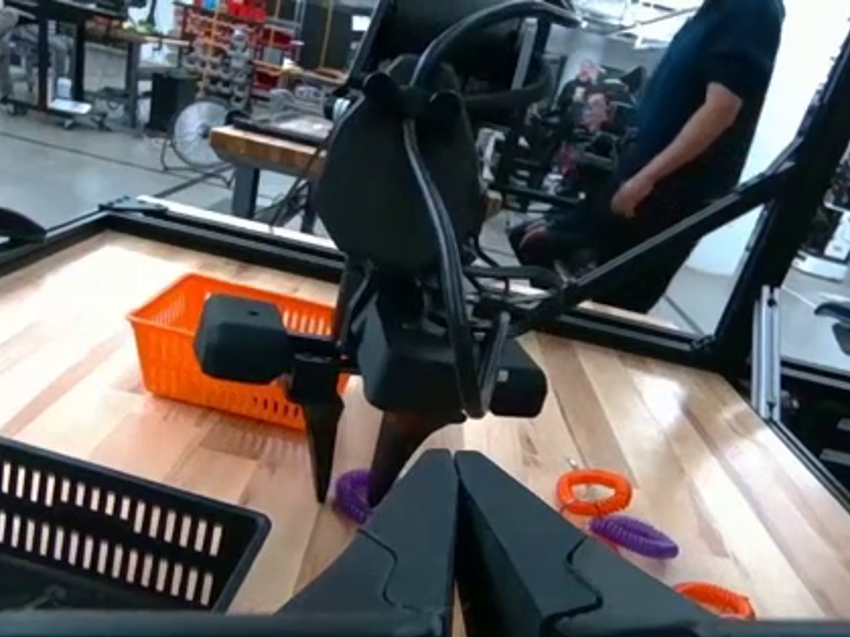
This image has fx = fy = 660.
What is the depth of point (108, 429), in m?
0.402
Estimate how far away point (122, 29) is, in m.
4.060
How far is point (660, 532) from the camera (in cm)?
40.6
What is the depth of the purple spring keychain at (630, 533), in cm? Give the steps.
Actual size ≈ 5.1 cm
Edges: (593, 521), (677, 549)
Size in pixels = √((677 − 593)² + (549 − 521)²) = 89 px
Depth = focal length × actual size ÷ size in pixels = 660 × 5.1 ÷ 89 = 37.8 cm
